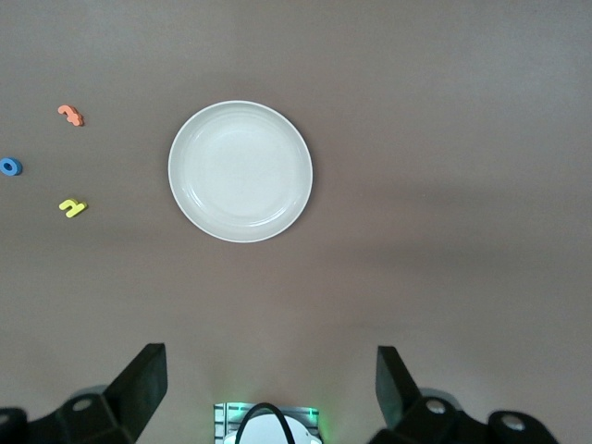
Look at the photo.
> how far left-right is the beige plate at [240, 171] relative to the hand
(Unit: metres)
left by 0.067 metres
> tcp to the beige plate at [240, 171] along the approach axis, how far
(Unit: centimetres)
36.1 centimetres
